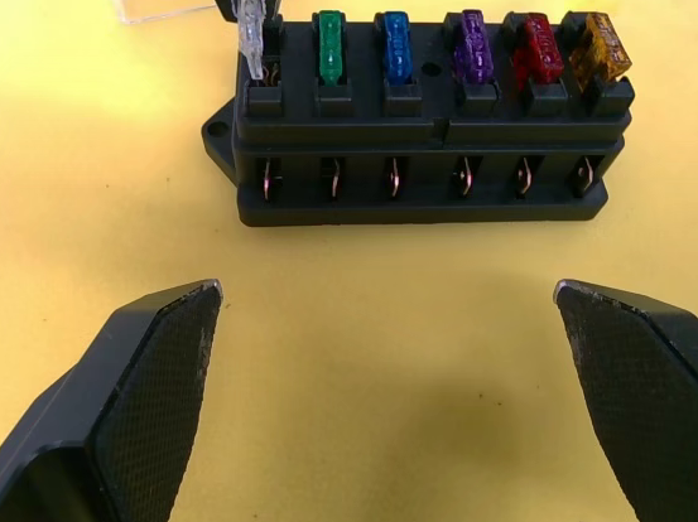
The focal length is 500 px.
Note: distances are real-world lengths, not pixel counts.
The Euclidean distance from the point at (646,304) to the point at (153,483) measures three inches.
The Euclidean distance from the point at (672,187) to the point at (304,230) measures four inches.
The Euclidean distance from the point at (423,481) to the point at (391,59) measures four inches.
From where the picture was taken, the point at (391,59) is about four inches away.
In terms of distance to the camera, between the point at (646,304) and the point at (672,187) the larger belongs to the point at (672,187).
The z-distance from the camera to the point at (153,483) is three inches.
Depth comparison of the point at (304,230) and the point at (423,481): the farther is the point at (304,230).
